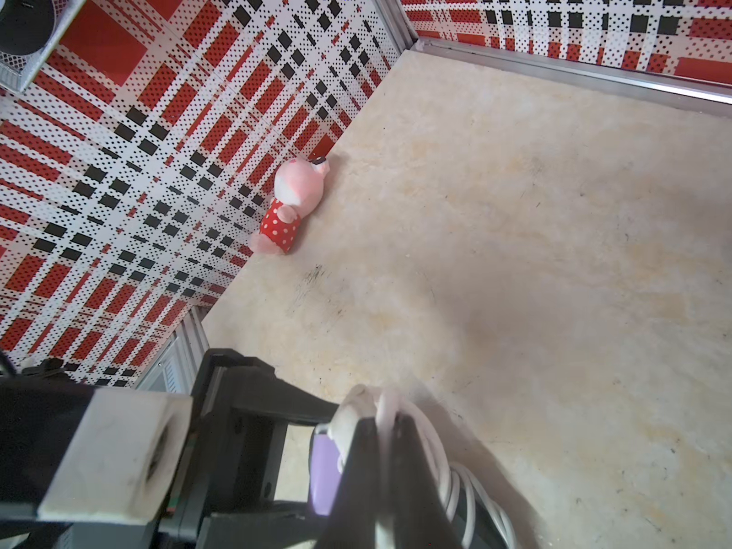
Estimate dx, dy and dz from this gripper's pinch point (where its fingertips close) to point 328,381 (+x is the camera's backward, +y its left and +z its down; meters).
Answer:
(-0.370, 0.060, 0.100)

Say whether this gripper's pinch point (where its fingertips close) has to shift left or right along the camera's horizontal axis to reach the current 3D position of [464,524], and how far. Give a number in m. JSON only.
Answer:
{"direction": "right", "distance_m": 0.082}

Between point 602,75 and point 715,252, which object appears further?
point 602,75

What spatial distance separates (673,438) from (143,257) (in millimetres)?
815

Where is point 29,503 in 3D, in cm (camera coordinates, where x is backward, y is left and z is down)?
(-8.1, 8.2, 5.2)

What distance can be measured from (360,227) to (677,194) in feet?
1.347

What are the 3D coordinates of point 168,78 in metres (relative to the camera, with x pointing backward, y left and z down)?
(-0.509, 0.317, -0.295)

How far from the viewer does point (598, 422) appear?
0.282 m

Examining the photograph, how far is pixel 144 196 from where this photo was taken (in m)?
0.577

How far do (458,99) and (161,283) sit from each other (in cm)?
68.2

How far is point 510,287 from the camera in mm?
367

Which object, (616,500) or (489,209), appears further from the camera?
(489,209)

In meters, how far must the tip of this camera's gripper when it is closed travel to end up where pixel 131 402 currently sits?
0.077

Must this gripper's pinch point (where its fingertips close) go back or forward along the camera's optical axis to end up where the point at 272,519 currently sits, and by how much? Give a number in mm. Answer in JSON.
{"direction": "forward", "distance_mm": 47}

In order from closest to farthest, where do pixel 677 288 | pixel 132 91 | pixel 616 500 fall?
pixel 616 500, pixel 677 288, pixel 132 91

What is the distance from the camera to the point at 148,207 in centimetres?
58.9

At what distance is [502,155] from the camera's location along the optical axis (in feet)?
1.421

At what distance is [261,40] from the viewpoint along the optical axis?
1.799ft

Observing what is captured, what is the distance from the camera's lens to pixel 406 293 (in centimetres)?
44.3

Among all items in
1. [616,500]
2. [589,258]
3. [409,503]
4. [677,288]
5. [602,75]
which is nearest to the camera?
[409,503]

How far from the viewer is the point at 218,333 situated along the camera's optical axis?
65.3 centimetres

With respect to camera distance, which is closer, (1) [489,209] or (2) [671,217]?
(2) [671,217]

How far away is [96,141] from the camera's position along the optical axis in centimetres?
50.3

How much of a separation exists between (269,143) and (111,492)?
65.6 cm

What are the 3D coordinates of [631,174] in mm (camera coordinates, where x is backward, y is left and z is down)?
(-334, -305, -107)

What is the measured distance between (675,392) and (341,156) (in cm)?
59.3

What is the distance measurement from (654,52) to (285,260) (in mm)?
627
